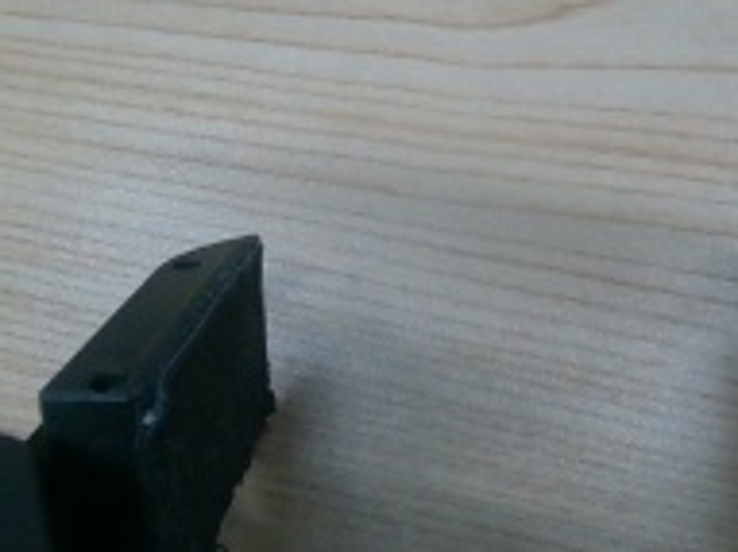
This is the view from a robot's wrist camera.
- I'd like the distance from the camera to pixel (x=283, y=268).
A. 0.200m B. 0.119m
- B
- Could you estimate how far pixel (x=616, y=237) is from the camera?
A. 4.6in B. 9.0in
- A
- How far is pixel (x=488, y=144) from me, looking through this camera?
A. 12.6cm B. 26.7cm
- A
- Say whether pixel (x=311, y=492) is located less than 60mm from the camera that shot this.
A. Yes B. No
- B
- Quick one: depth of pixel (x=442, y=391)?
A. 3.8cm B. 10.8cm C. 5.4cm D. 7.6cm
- B
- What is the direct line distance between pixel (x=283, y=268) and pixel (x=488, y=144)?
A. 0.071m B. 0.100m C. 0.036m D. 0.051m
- C
